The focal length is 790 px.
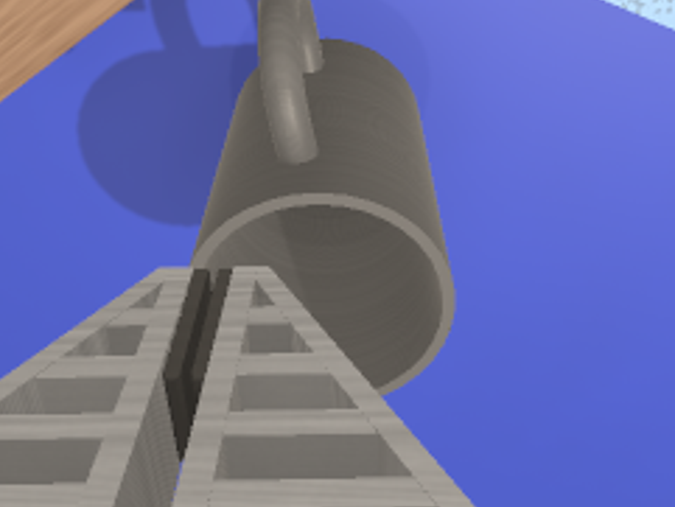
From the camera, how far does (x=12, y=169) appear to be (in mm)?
290

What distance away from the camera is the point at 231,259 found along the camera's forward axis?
0.23 metres

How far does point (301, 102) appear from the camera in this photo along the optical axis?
0.18m

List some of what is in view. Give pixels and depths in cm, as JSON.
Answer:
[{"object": "mug", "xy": [345, 166], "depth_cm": 18.7}]

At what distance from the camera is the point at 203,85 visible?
0.27 metres

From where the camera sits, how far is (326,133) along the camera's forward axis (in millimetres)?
201

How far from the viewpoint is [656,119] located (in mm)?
276
